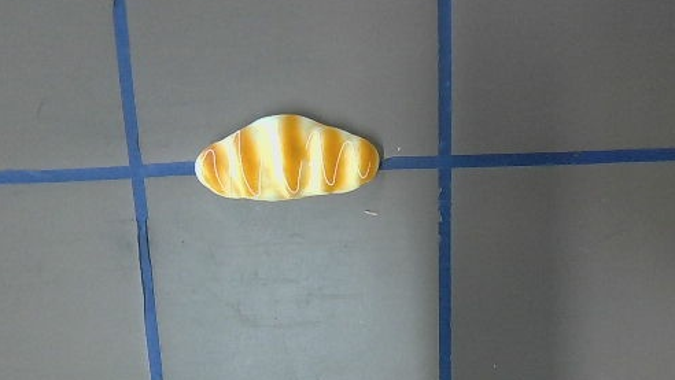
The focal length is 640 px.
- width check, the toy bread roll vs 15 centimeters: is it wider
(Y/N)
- N
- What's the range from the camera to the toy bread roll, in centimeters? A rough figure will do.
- 47 centimeters
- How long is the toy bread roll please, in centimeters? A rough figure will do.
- 13 centimeters
